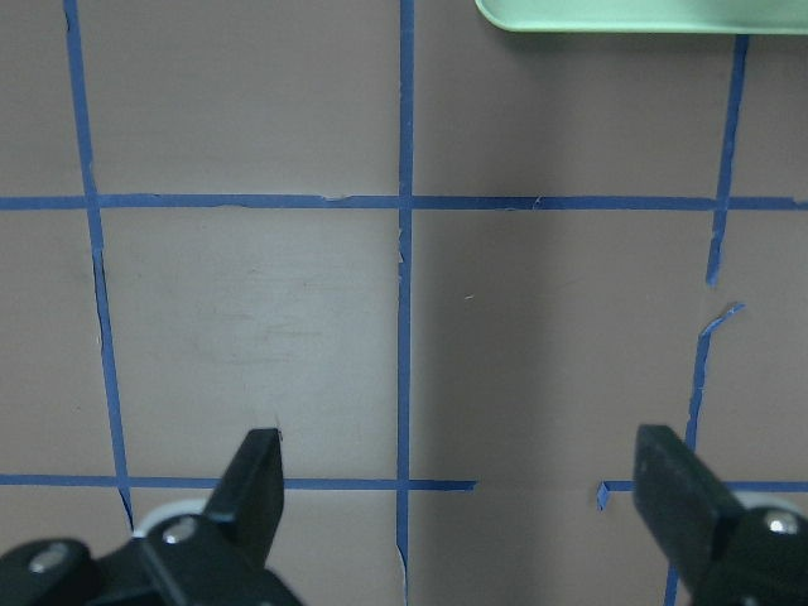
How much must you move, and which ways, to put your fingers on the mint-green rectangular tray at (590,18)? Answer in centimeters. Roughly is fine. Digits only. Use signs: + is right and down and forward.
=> (10, -18, 30)
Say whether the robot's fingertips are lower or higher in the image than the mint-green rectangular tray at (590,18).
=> lower
